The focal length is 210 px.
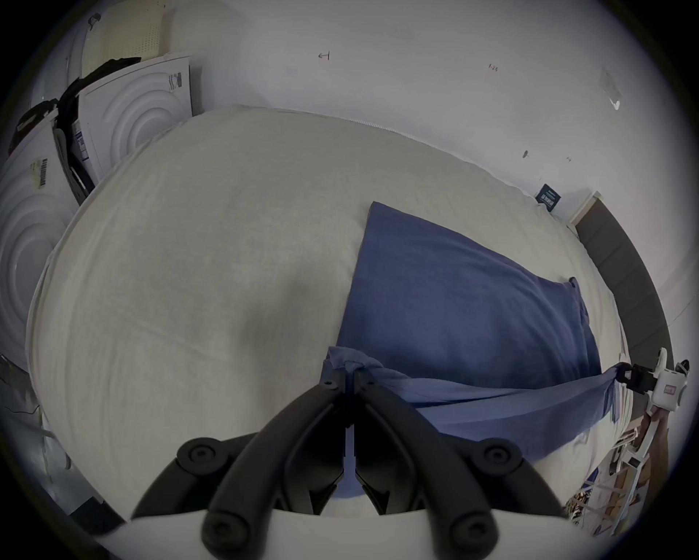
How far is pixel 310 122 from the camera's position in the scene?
50.2cm

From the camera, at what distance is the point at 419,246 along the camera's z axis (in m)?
0.268

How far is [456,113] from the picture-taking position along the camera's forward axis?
59.3cm

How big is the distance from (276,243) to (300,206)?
73 mm

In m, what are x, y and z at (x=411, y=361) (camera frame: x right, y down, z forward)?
(0.057, 0.075, 0.179)

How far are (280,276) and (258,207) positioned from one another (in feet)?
0.379

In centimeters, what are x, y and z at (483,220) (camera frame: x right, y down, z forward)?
(28.1, -12.6, 36.5)

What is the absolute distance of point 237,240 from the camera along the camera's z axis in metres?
0.216

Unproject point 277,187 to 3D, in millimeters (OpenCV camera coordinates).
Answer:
(-108, -141, 281)

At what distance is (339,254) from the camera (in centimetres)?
23.3

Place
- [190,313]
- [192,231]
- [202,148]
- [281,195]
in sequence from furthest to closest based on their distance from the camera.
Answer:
[202,148] → [281,195] → [192,231] → [190,313]

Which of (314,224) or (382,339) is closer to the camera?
(382,339)

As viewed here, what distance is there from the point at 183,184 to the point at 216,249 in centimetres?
19.1

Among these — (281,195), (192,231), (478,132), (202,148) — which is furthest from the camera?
(478,132)

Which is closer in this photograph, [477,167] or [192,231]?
[192,231]

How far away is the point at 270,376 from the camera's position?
153 millimetres

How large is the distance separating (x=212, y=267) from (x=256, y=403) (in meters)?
0.145

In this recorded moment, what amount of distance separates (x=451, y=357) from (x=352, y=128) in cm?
65.1

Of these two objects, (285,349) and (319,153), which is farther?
(319,153)

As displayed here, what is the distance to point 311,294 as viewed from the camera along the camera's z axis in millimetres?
200

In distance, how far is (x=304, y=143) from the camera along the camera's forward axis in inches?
15.29

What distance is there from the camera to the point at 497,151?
26.12 inches

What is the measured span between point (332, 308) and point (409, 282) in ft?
0.306
